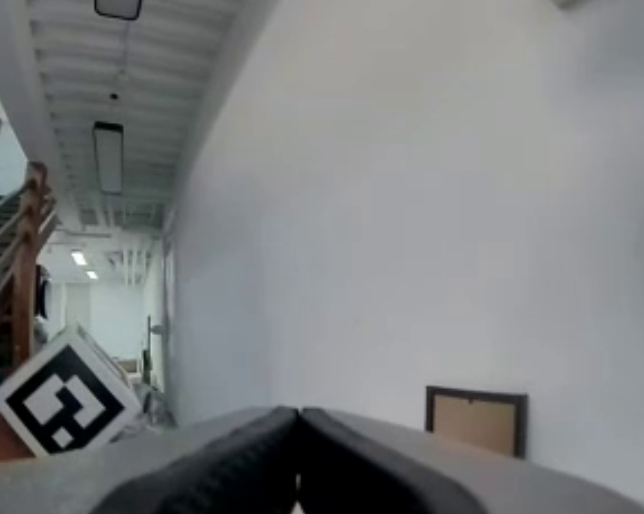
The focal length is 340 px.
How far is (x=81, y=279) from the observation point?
4.688 m

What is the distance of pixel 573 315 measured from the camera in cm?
32.5

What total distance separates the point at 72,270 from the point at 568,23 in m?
6.148

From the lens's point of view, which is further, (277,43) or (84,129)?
(84,129)

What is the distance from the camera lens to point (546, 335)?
1.151ft

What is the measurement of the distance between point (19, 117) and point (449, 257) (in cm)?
294.3

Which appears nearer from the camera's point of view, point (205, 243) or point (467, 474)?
point (467, 474)

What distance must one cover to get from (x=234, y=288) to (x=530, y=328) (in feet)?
3.871

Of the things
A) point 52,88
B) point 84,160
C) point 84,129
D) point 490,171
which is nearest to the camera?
point 490,171

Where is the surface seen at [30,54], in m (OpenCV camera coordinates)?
(-1.803, -1.244, 1.461)

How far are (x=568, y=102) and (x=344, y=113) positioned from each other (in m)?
0.482

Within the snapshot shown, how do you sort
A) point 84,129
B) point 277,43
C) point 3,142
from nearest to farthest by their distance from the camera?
point 277,43 < point 84,129 < point 3,142

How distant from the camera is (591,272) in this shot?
309mm

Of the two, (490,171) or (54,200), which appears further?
(54,200)

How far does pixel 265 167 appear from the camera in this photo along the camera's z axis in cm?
111.0

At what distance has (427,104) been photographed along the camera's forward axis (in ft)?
1.673

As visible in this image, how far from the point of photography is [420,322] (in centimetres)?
52.3

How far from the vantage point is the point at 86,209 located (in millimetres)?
4256

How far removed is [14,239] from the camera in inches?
84.21

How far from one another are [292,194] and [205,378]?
4.678 feet

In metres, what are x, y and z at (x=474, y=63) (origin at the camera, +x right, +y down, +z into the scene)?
(0.226, -0.279, 0.429)

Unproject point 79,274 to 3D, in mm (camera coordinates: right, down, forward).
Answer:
(-3895, 328, 4695)

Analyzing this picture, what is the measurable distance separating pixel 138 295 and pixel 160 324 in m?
1.325
